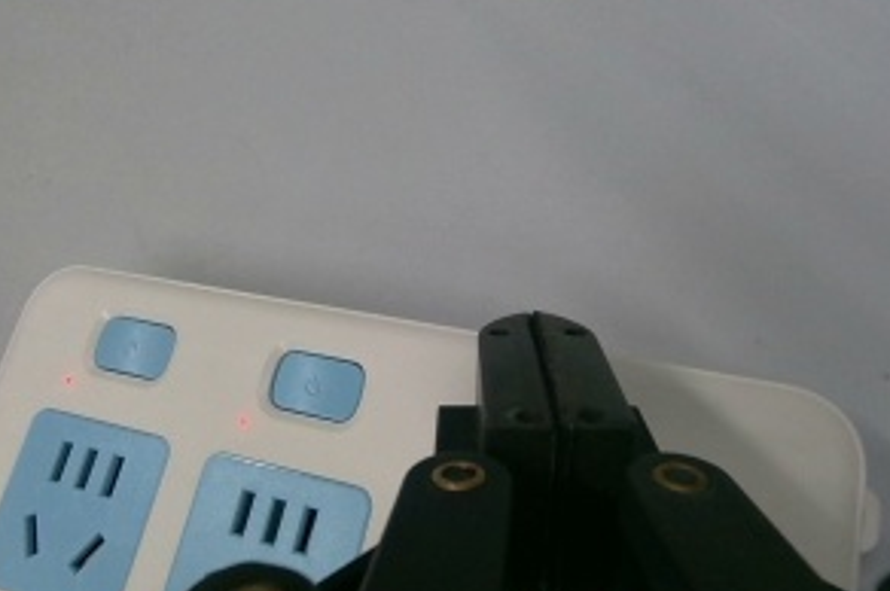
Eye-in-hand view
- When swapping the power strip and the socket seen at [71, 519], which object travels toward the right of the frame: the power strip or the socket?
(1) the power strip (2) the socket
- 2
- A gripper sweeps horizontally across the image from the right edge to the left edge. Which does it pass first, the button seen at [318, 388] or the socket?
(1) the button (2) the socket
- 1
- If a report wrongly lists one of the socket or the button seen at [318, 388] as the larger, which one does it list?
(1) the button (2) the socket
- 1
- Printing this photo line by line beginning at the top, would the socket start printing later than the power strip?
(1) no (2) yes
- 2
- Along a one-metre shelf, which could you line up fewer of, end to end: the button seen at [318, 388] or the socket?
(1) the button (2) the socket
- 2
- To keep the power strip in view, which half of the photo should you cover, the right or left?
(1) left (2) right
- 2
